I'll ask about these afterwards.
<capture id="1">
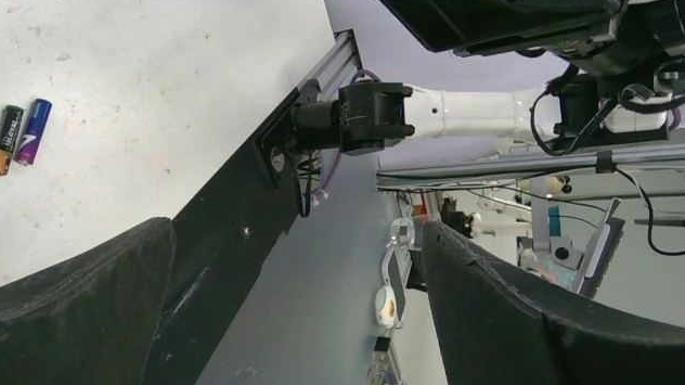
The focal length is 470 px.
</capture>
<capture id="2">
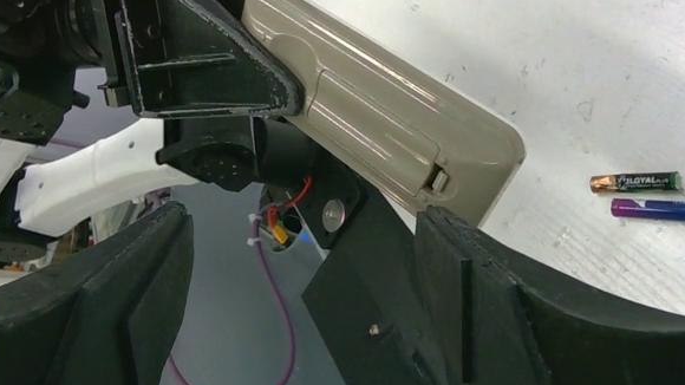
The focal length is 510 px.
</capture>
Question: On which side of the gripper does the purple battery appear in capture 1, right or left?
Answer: Left.

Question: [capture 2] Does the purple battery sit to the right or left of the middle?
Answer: Right.

